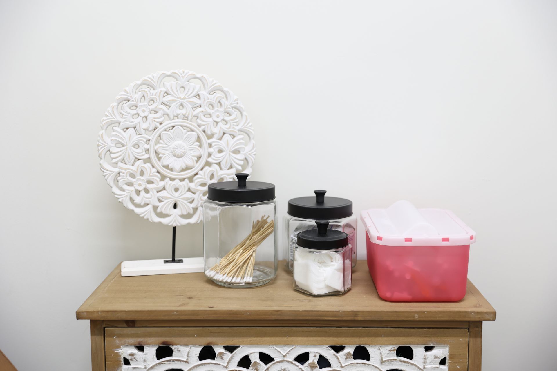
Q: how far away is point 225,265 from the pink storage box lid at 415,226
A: roughly 344 mm
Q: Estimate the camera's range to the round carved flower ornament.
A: roughly 999 mm
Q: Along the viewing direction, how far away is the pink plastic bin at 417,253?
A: roughly 867 mm
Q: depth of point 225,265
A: roughly 942 mm
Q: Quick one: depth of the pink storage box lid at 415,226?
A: roughly 872 mm
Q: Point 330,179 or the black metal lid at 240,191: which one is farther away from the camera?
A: point 330,179
